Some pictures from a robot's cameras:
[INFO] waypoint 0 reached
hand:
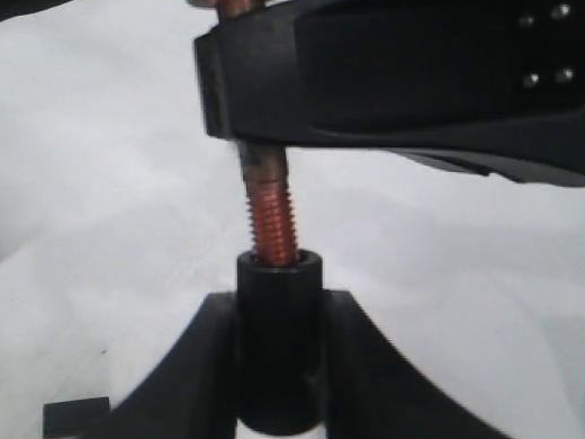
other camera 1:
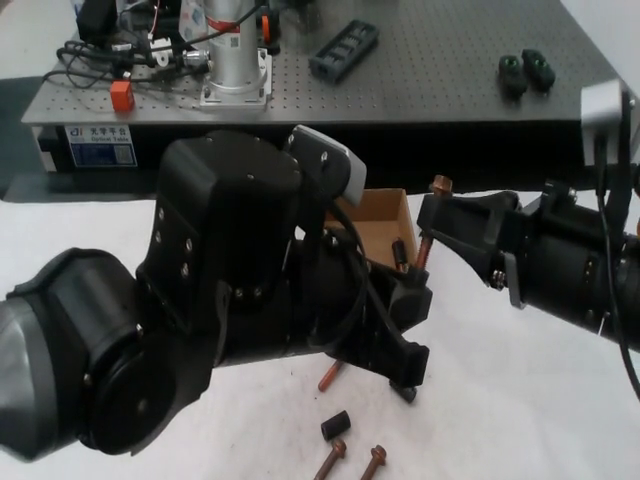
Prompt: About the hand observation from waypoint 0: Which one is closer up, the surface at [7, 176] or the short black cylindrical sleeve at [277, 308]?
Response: The short black cylindrical sleeve at [277, 308]

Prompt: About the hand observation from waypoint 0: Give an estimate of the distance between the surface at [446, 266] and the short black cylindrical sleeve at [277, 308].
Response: Approx. 0.397 m

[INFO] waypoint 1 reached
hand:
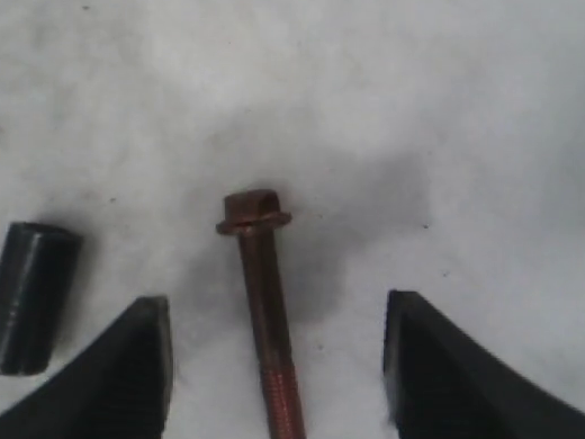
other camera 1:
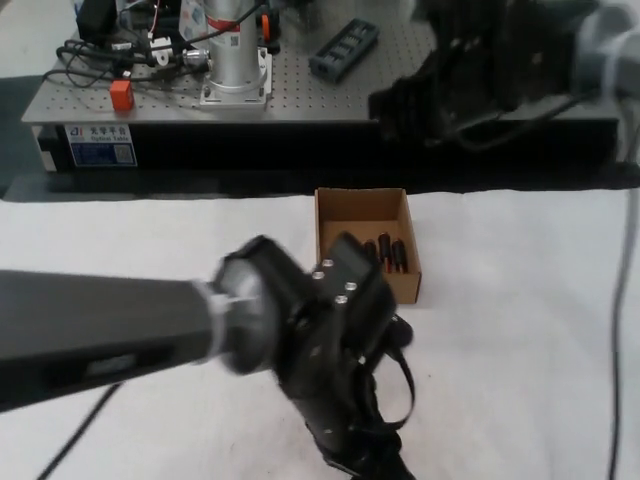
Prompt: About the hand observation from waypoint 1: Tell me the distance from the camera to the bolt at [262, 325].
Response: Approx. 0.150 m

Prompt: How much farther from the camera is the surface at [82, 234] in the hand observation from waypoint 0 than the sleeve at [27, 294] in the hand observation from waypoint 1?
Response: 0.257 m

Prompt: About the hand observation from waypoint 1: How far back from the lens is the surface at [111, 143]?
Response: Approx. 0.147 m

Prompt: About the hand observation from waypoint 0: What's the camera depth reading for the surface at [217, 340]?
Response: Approx. 0.095 m

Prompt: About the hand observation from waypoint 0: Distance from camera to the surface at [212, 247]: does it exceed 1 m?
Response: No

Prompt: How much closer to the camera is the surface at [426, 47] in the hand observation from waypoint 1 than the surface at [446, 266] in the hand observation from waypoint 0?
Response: 0.315 m

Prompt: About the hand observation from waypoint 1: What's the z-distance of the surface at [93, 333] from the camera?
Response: Approx. 0.149 m

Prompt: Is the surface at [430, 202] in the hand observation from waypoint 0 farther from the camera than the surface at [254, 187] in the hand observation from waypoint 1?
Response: Yes

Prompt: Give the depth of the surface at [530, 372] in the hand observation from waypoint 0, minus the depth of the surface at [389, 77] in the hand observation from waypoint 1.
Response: 0.270 m

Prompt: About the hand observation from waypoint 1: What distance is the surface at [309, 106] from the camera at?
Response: Approx. 0.158 m

